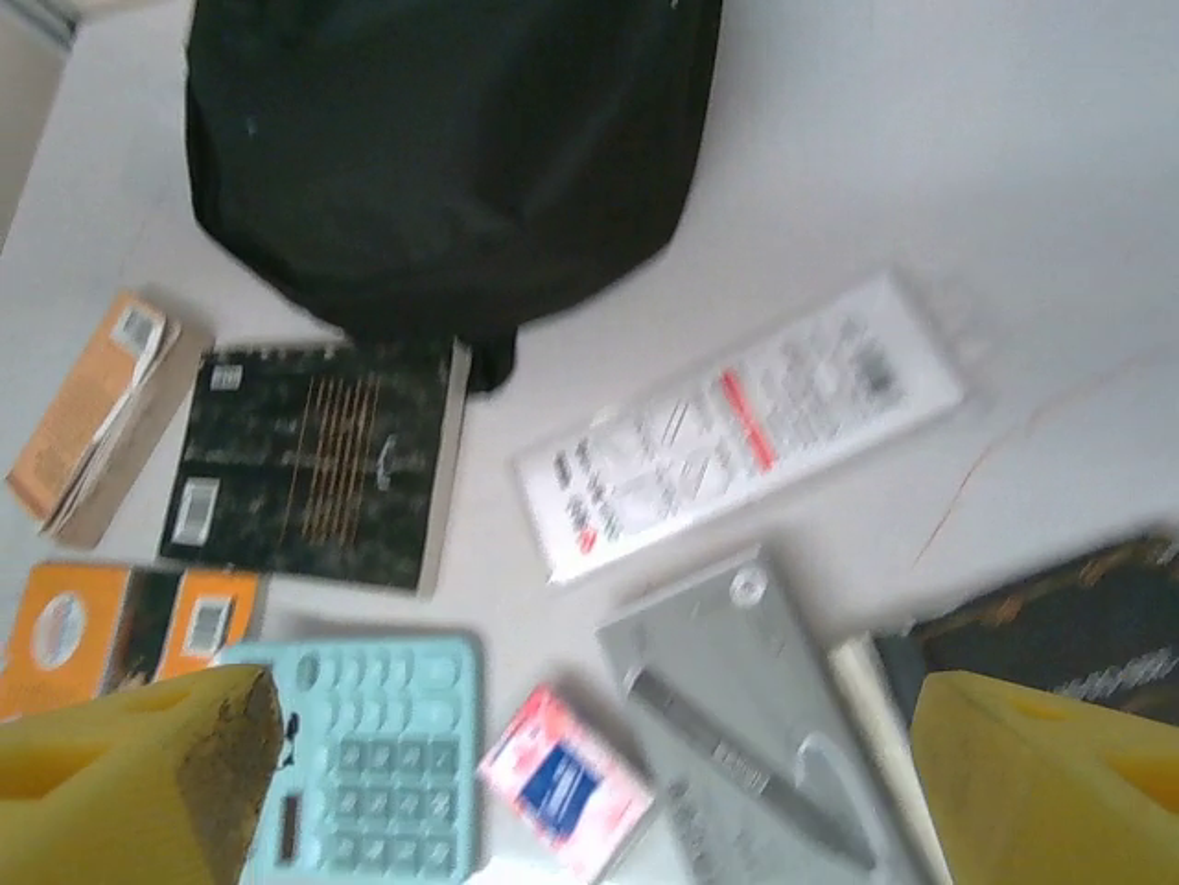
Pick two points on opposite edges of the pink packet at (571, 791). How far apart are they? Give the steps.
Actual size ~ 7.2 cm
Edges: (508, 727), (622, 844)
Apparent size = sqrt((622 - 508)**2 + (844 - 727)**2) = 163 px
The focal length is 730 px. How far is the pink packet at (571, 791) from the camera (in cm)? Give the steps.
Depth = focal length * actual size / apparent size = 730 * 7.2 / 163 = 32.2 cm
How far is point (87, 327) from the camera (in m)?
0.59
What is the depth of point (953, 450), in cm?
32.6
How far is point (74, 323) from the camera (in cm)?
60.1
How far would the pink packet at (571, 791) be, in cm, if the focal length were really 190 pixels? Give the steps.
Depth = focal length * actual size / apparent size = 190 * 7.2 / 163 = 8.4 cm
